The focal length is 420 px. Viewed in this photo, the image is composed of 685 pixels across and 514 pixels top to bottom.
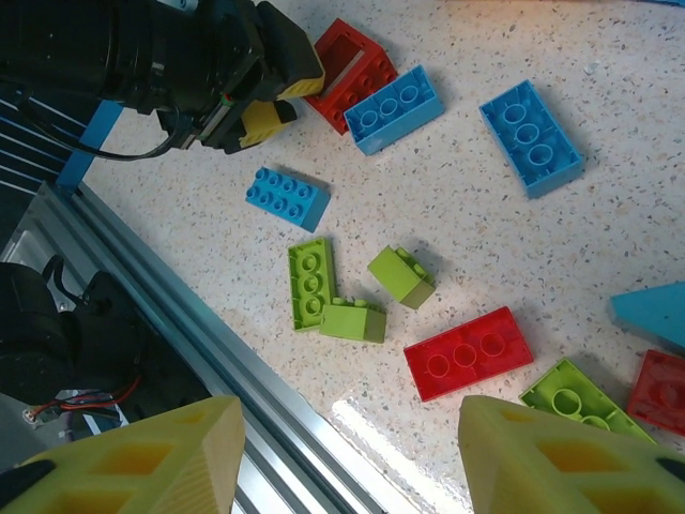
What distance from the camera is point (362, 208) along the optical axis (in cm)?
30.8

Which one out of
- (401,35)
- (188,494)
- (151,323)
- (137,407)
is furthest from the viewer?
(151,323)

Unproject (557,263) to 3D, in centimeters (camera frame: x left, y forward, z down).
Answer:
(-12.2, 23.8, 0.1)

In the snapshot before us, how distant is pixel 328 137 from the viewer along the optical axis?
339 millimetres

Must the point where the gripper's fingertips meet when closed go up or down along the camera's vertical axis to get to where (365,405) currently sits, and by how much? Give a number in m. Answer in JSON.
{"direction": "down", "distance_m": 0.059}

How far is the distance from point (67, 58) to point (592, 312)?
0.287m

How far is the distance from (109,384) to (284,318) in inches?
6.38

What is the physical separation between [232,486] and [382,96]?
0.903ft

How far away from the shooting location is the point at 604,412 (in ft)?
0.649

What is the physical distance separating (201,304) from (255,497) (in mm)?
158

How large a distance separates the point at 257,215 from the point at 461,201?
6.72 inches

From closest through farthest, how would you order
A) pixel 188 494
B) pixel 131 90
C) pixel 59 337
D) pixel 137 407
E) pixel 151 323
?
pixel 188 494 < pixel 131 90 < pixel 59 337 < pixel 137 407 < pixel 151 323

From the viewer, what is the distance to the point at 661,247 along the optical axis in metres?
0.217

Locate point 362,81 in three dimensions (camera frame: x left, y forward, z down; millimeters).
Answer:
(-13, 301, -129)

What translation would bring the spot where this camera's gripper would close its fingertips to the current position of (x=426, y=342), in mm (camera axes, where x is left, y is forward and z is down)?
(-46, 147, 12)

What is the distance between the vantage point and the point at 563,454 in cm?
7.0

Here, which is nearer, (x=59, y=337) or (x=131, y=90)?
(x=131, y=90)

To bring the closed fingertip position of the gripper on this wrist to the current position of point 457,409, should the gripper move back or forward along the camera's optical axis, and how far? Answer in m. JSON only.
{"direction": "forward", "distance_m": 0.152}

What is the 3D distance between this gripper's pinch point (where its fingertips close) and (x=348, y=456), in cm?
19.9

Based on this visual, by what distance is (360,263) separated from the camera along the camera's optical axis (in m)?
0.298

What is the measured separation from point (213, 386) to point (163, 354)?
59 millimetres

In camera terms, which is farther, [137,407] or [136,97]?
[137,407]

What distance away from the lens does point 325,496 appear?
27.1 cm

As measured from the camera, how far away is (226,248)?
36.2 centimetres

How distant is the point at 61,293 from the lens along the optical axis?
46.4 centimetres

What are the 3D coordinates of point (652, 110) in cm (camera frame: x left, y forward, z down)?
(-17.4, 23.4, -8.5)

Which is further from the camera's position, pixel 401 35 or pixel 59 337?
pixel 401 35
